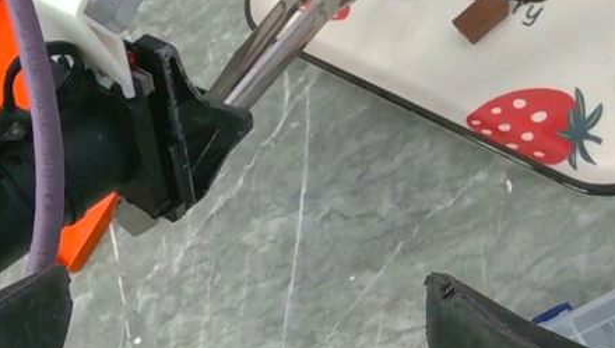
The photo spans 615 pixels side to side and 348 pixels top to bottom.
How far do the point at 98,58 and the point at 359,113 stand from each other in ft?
0.871

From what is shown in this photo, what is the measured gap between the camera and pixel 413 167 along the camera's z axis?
1.516 feet

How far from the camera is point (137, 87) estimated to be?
0.902 ft

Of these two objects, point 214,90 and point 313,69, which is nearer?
point 214,90

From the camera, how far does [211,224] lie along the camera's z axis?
51.7 cm

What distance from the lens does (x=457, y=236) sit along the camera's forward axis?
43.7cm

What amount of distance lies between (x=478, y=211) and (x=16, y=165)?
30.6 cm

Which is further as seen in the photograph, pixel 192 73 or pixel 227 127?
pixel 192 73

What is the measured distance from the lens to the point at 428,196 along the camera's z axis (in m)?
0.452

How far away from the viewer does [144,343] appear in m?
0.513

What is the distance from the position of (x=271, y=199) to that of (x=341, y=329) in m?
0.121

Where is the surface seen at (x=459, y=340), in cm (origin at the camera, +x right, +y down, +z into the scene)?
(3.0, 3.3, 12.2)

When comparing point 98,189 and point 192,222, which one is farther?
point 192,222

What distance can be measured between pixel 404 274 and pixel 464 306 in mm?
329

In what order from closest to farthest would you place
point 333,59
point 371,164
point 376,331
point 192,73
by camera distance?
1. point 376,331
2. point 371,164
3. point 333,59
4. point 192,73

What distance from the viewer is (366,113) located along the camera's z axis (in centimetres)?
48.7

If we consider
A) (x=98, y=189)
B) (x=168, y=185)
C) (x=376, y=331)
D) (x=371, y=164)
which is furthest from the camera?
(x=371, y=164)

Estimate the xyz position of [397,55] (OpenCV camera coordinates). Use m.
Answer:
(0.069, -0.092, 0.486)

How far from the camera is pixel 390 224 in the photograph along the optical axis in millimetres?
457

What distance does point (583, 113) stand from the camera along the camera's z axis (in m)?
0.422

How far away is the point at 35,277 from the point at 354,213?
354 mm

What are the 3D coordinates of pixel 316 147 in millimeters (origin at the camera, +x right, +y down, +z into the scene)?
(6, -21, 496)

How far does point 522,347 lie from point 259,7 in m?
0.480
